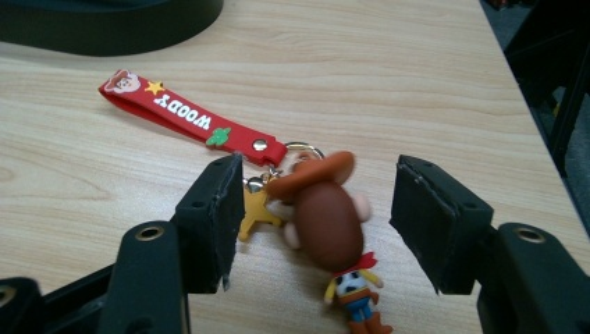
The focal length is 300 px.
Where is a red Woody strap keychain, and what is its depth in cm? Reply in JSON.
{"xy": [139, 95], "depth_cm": 16.1}
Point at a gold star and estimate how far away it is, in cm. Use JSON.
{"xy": [156, 86], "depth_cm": 16.5}
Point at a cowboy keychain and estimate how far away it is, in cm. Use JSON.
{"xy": [324, 216], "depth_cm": 10.4}
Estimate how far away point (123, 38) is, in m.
0.192
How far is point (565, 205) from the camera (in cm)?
15.4
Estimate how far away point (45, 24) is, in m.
0.183
